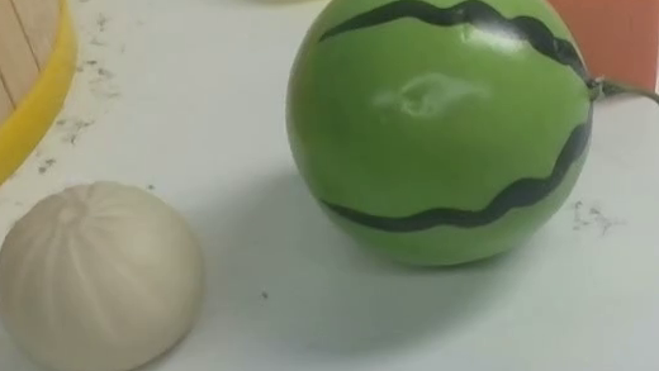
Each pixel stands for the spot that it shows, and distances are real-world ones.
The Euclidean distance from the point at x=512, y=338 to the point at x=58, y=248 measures 112 mm.
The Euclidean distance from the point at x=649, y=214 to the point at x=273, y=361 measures 108 mm.
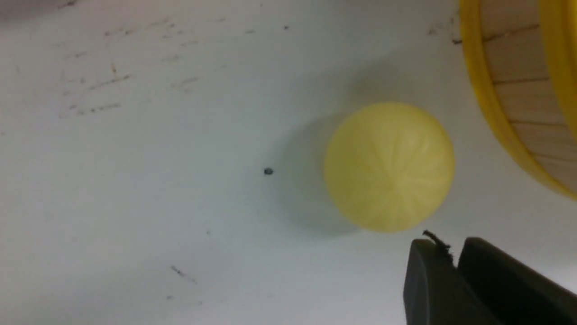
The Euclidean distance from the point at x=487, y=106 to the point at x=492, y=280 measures 109 mm.
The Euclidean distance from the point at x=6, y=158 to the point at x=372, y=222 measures 156 mm.
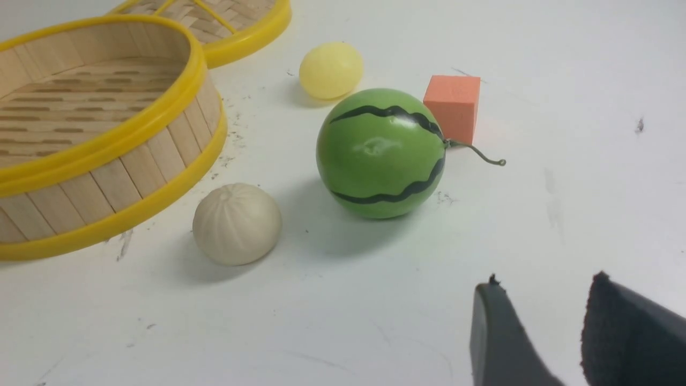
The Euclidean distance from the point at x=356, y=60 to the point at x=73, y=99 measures 232 mm.
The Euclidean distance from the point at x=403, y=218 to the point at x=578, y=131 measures 144 mm.
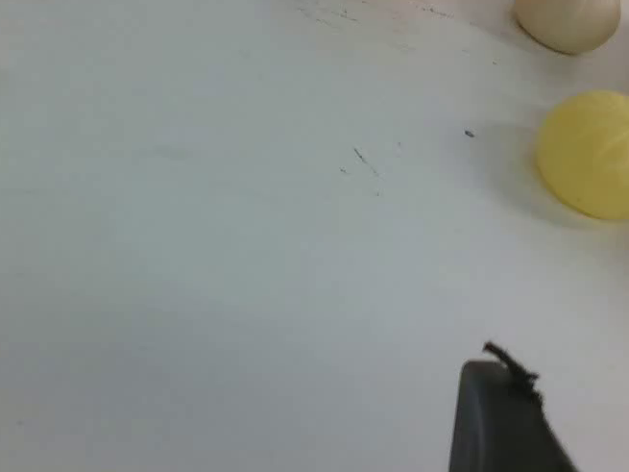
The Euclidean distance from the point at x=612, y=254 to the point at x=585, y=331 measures 49 mm.
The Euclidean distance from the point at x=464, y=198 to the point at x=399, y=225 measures 37 mm.
